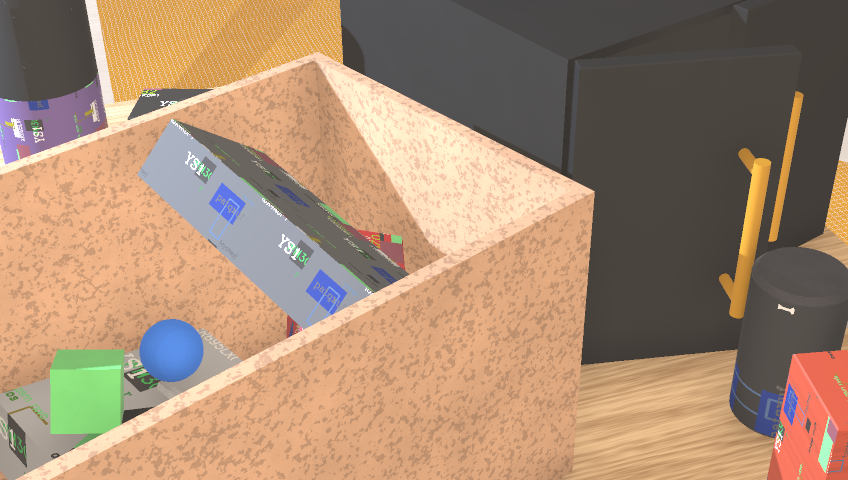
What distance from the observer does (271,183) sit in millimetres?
714

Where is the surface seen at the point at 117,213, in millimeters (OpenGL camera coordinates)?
(-199, 17, -760)

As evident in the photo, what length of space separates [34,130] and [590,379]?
47.7 cm

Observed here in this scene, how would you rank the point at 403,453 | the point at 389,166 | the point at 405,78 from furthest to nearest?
the point at 405,78 > the point at 389,166 > the point at 403,453

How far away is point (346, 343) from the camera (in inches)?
22.66

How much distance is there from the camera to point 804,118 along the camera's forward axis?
920 millimetres

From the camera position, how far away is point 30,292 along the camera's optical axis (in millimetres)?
740

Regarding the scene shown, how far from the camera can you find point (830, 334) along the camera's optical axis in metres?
0.760

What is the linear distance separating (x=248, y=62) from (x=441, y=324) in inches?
102.29

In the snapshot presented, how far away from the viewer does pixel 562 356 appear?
0.719 meters

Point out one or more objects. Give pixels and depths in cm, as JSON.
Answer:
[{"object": "cube", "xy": [86, 391], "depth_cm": 66.9}, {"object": "ball", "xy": [171, 350], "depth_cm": 72.6}]

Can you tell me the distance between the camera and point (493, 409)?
691 mm

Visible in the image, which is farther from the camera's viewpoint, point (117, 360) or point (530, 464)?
point (530, 464)

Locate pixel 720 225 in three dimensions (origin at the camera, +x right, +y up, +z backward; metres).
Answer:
(0.209, 0.010, -0.824)

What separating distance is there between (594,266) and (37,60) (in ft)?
1.481

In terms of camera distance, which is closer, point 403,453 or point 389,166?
point 403,453

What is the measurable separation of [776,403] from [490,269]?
0.275m

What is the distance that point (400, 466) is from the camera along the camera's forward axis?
2.135 feet
